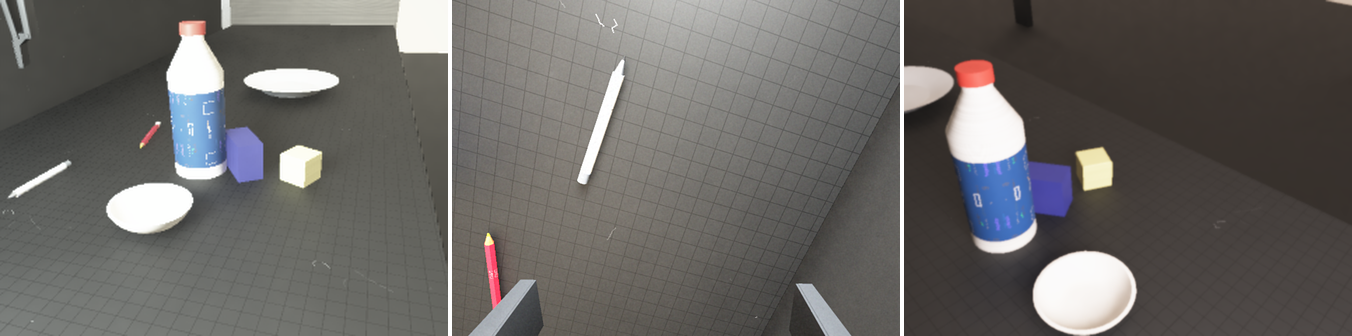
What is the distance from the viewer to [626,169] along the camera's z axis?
0.777 ft

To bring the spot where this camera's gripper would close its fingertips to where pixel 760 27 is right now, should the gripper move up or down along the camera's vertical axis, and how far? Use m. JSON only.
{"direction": "up", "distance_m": 0.150}

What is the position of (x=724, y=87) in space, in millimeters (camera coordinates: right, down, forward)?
(37, -61, 215)

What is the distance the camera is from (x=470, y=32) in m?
0.203

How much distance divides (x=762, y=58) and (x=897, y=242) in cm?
19.5

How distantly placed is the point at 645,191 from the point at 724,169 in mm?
70

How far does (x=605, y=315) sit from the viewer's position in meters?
0.289

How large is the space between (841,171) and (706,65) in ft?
0.472

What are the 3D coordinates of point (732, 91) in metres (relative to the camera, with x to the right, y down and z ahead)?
(0.043, -0.059, 0.216)

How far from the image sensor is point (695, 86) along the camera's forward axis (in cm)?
21.5

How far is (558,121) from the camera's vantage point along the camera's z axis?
224mm

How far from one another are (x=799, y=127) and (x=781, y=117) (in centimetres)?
1.8

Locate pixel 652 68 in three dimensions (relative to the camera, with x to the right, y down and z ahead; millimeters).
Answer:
(-18, -74, 211)

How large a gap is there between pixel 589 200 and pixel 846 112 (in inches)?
8.77

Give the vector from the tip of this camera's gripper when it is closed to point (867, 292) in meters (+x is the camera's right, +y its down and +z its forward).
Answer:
(0.178, 0.063, 0.153)

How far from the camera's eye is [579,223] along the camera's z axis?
0.254m

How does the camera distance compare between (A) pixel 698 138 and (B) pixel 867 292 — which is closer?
(A) pixel 698 138

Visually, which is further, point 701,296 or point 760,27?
point 701,296

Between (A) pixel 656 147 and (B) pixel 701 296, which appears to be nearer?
(A) pixel 656 147

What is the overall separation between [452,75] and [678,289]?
26.4cm

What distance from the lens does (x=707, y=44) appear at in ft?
0.673

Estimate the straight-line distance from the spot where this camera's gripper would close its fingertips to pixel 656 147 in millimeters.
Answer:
145

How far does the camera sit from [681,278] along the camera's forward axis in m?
0.274

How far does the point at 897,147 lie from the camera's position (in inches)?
10.63
